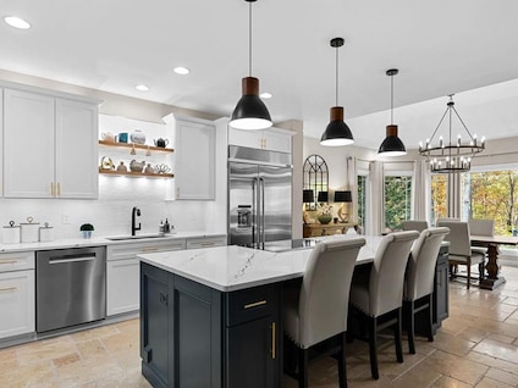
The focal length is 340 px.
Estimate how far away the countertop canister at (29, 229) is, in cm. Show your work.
Edge pixels: (29, 216), (29, 242)
True size: about 27.3 cm
Size in pixels = 242 - 216 = 26 px
Depth = focal length * true size / size in pixels = 340 * 27.3 / 26 = 357.0 cm
